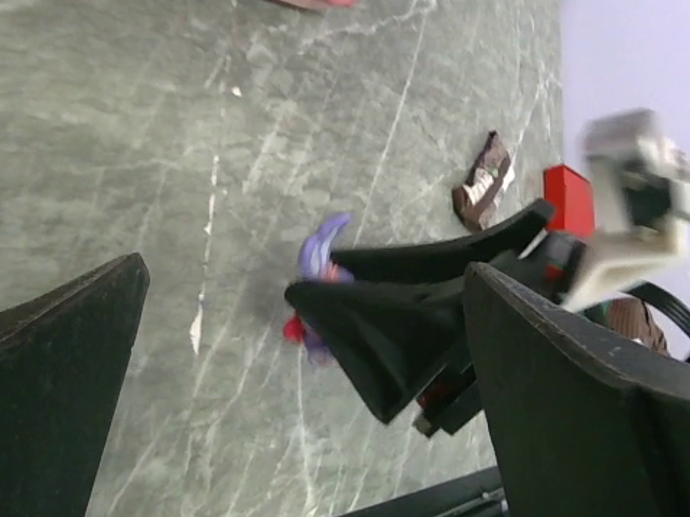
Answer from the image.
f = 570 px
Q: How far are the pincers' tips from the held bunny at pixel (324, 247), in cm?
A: 16.6
